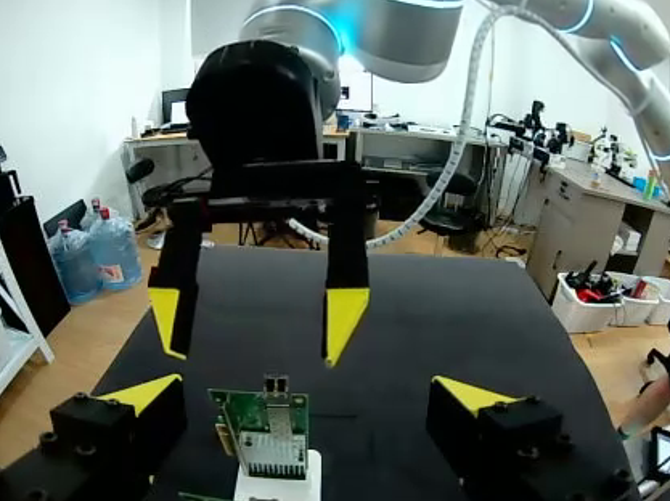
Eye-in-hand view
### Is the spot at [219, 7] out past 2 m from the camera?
Yes.

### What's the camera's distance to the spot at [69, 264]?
1.45 m.

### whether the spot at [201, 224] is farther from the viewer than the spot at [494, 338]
No.

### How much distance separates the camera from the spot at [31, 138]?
1.32 m.

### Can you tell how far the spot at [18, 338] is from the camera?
1.04 m.

